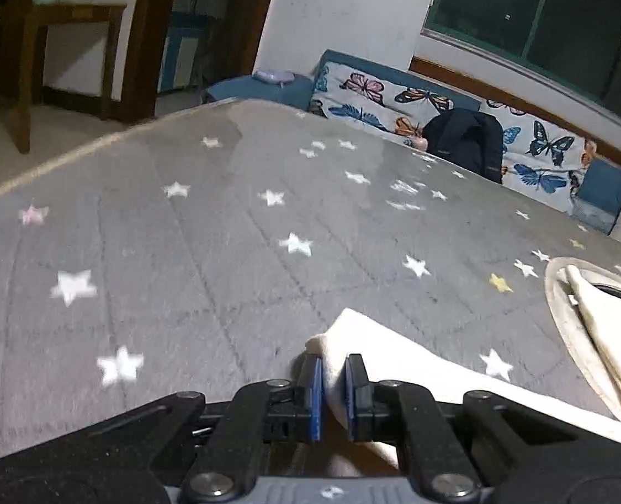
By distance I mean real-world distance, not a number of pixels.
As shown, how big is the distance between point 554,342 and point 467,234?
145 millimetres

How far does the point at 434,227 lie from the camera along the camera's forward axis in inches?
14.05

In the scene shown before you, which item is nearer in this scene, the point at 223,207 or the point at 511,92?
the point at 223,207

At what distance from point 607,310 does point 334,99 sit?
155.4 cm

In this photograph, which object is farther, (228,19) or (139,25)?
(228,19)

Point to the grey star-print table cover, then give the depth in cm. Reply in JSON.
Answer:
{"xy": [137, 241], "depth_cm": 22.9}

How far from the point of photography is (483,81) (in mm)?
2127

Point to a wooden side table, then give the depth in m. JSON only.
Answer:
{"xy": [66, 16], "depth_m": 1.562}

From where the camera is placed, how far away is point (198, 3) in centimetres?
327.8

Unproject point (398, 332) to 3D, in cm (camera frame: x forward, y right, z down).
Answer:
(21.7, 4.8, 4.4)

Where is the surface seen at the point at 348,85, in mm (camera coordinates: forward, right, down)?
(1689, 157, -730)

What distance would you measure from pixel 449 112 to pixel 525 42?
144.8cm

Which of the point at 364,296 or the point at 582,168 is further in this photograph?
the point at 582,168

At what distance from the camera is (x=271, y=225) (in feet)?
0.937

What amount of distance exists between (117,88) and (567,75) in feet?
9.375

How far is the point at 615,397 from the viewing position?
0.679 feet

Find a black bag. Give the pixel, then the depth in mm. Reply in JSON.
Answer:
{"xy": [465, 142], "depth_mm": 1376}

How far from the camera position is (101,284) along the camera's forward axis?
0.622ft

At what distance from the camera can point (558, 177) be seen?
61.56 inches

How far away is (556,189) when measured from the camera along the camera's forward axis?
156.5cm
